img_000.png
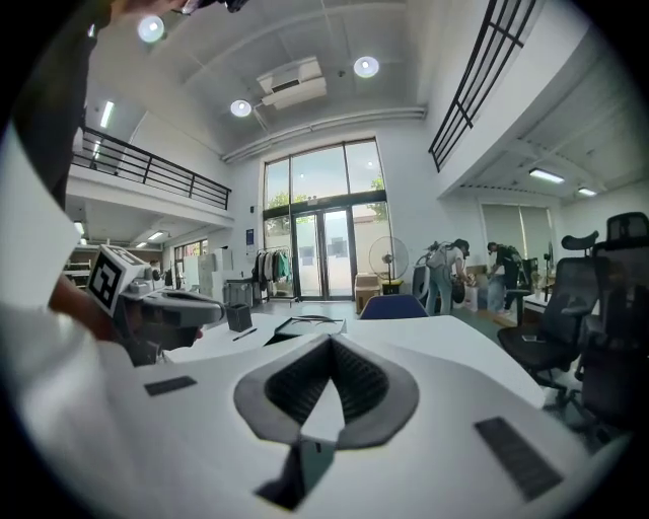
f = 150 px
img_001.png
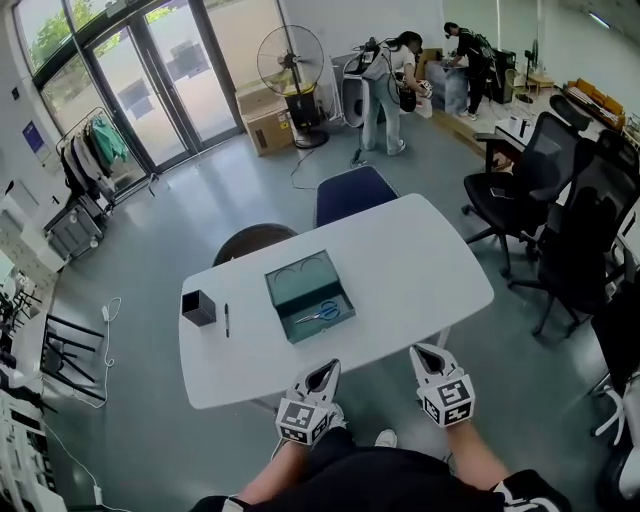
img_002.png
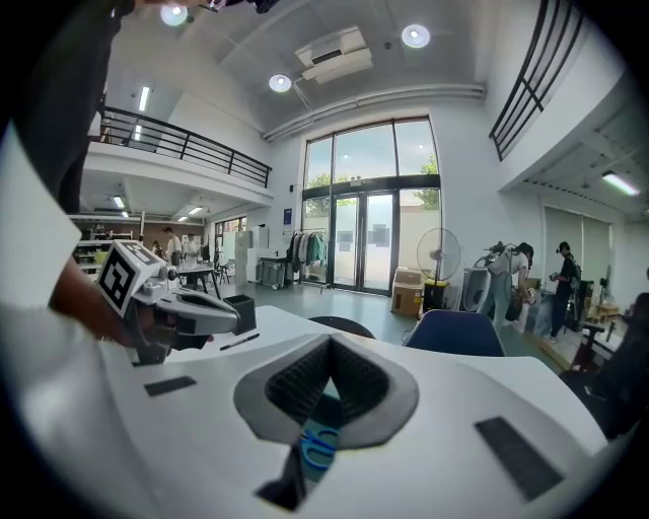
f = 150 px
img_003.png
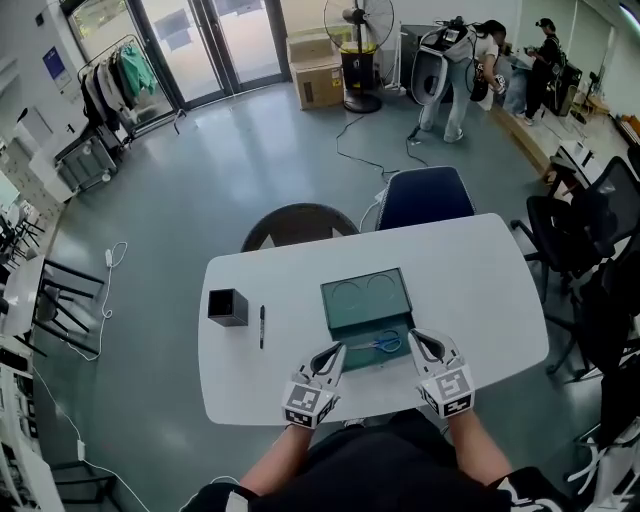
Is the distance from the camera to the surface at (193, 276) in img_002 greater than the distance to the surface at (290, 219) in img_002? no
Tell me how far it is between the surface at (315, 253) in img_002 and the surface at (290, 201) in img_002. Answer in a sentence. The segment joining the surface at (315, 253) in img_002 and the surface at (290, 201) in img_002 has a length of 1.9m.
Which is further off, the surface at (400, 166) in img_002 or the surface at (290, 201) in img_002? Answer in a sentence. Of the surface at (400, 166) in img_002 and the surface at (290, 201) in img_002, the one sitting further away is the surface at (290, 201) in img_002.
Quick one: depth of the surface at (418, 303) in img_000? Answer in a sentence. The camera sees the surface at (418, 303) in img_000 at a depth of 0.8m.
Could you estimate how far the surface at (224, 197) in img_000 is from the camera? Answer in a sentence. The surface at (224, 197) in img_000 sits 4.3m from the camera.
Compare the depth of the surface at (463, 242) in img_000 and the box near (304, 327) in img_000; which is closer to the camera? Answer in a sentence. Looking at the surface at (463, 242) in img_000 and the box near (304, 327) in img_000, the camera sits closer to the box near (304, 327) in img_000.
